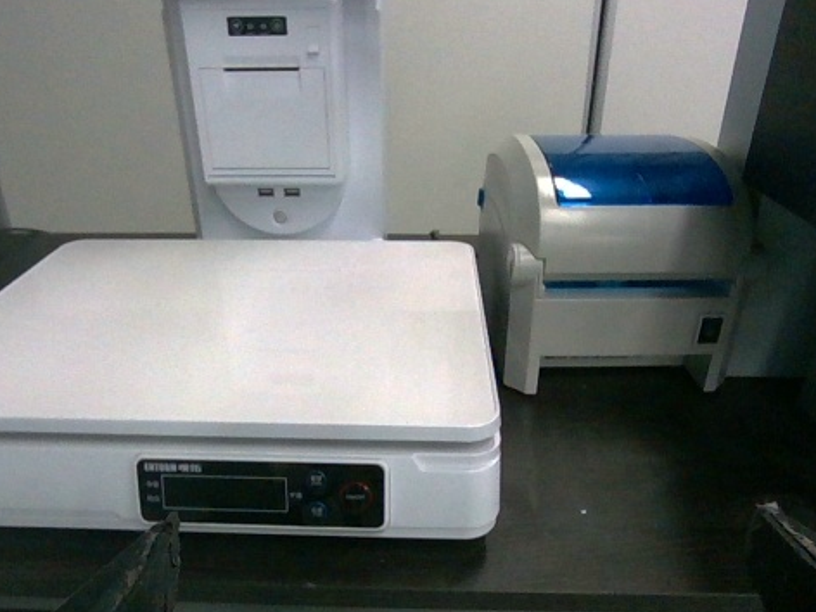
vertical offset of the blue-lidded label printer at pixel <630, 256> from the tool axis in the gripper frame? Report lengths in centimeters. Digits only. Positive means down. 9.6
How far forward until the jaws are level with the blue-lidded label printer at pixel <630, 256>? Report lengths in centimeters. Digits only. 39.4
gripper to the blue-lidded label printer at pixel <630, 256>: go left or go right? right
